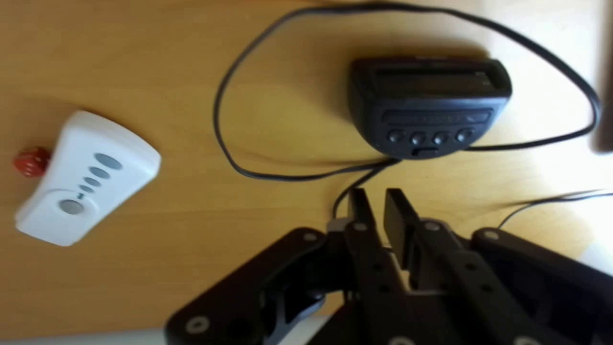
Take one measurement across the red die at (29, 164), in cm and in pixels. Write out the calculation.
Real size ≈ 2.3 cm
Endpoints: (25, 175), (37, 146)
Size in the image = √((37 − 25)² + (175 − 146)²) = 31 px
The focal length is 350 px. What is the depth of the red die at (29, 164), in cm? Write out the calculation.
Depth = focal length × real size / size in the image = 350 × 2.3 / 31 = 26.0 cm
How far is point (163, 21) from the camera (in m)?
0.20
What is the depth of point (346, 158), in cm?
28.0
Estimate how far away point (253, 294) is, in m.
0.09
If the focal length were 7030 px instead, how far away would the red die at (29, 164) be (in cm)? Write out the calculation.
Depth = focal length × real size / size in the image = 7030 × 2.3 / 31 = 521.6 cm
